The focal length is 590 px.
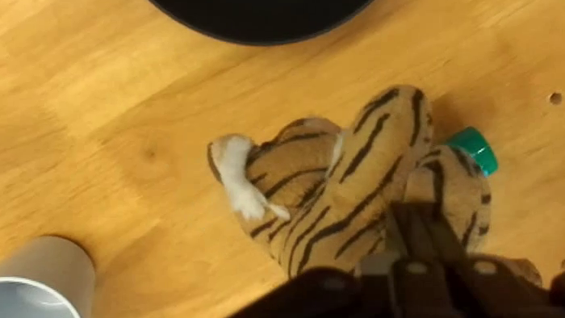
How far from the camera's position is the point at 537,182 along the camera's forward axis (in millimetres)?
428

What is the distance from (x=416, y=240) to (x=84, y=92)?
0.295m

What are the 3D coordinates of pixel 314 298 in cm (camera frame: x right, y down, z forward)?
(0.6, 2.7, 11.4)

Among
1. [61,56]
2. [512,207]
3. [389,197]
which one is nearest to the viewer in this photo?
[389,197]

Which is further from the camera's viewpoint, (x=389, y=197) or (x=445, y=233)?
(x=389, y=197)

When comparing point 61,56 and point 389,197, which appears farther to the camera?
point 61,56

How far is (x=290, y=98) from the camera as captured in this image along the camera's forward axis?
39.5cm

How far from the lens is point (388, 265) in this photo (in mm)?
140

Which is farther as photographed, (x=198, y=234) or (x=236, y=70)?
(x=198, y=234)

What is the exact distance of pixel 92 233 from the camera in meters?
0.412

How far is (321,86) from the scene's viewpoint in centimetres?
39.4

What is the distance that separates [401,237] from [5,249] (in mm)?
346

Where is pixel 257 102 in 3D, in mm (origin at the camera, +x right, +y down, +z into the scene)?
(-16, -37, 394)

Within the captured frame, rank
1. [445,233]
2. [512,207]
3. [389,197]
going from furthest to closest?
1. [512,207]
2. [389,197]
3. [445,233]

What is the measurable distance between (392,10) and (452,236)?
26.7 centimetres

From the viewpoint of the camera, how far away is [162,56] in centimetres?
38.1

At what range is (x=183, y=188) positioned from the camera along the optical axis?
1.337 ft

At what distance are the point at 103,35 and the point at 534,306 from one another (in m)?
0.327

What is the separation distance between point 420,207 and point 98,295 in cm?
32.7

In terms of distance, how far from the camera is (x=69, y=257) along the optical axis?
388 millimetres

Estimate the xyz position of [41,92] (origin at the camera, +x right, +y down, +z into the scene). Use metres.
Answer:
(-0.151, -0.042, 0.382)

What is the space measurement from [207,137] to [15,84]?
0.123m

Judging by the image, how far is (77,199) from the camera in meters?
0.404
